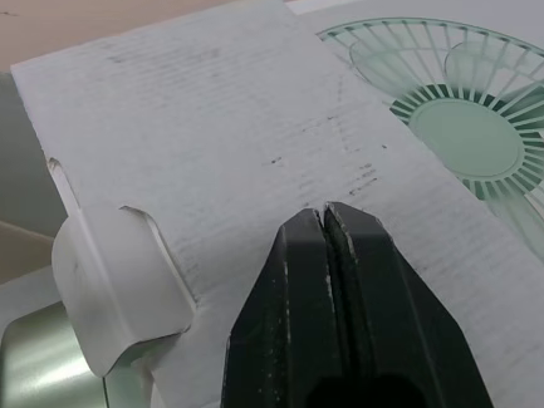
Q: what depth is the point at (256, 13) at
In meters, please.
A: 0.147 meters
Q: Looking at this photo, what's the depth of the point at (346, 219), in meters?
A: 0.091 meters
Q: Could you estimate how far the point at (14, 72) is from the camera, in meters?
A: 0.126 meters
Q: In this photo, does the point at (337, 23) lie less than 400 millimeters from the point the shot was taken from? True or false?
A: true
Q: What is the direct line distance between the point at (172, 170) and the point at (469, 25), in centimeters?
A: 12.2 centimeters
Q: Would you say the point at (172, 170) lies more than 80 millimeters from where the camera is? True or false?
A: true
